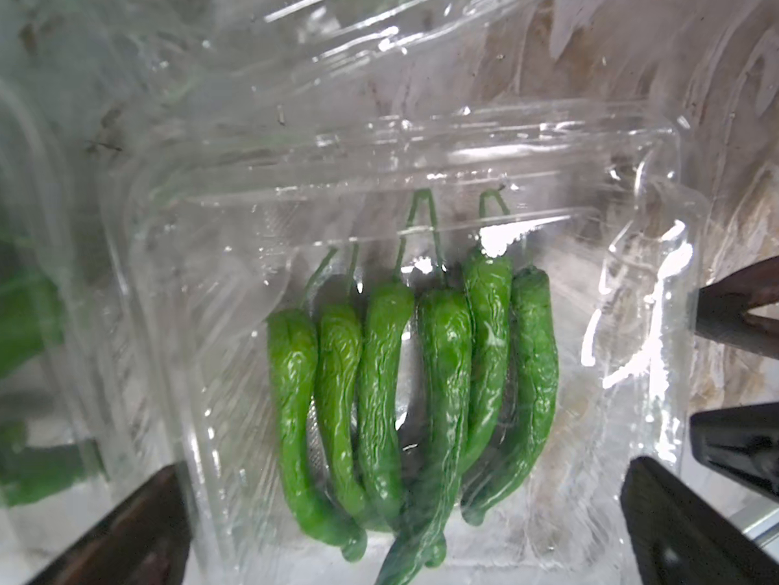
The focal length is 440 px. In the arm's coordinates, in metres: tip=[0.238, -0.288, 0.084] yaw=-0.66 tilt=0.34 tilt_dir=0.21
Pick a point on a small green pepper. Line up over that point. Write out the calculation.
Small green pepper: at (503, 474)
Where the gripper would land: (376, 358)
Gap right in the picture: about 0.048 m
Gap up in the picture: about -0.050 m
Picture right, in the arm's axes = (cos(yaw), sin(yaw)) = (cos(-0.66), sin(-0.66)) = (0.790, -0.613)
Picture up, in the arm's axes = (-sin(yaw), cos(yaw)) = (0.613, 0.790)
Move = gap right * picture right + gap up * picture up = 0.048 * (0.790, -0.613) + (-0.050) * (0.613, 0.790) = (0.007, -0.069) m
New position = tip + move = (0.238, -0.288) + (0.007, -0.069) = (0.245, -0.357) m
Length of the move = sqrt(0.007^2 + (-0.069)^2) = 0.069 m
Lined up already (within 0.02 m)? 0.069 >= 0.02, so no
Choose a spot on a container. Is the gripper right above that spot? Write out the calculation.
Container: at (239, 212)
Where the gripper would land: (376, 358)
Gap right in the picture: about -0.043 m
Gap up in the picture: about 0.045 m
Picture right, in the arm's axes = (cos(yaw), sin(yaw)) = (cos(-0.66), sin(-0.66)) = (0.790, -0.613)
Picture up, in the arm's axes = (-sin(yaw), cos(yaw)) = (0.613, 0.790)
Move = gap right * picture right + gap up * picture up = -0.043 * (0.790, -0.613) + 0.045 * (0.613, 0.790) = (-0.006, 0.062) m
New position = tip + move = (0.238, -0.288) + (-0.006, 0.062) = (0.232, -0.226) m
Length of the move = sqrt((-0.006)^2 + 0.062^2) = 0.062 m
Lined up (within 0.02 m)? 0.062 >= 0.02, so no
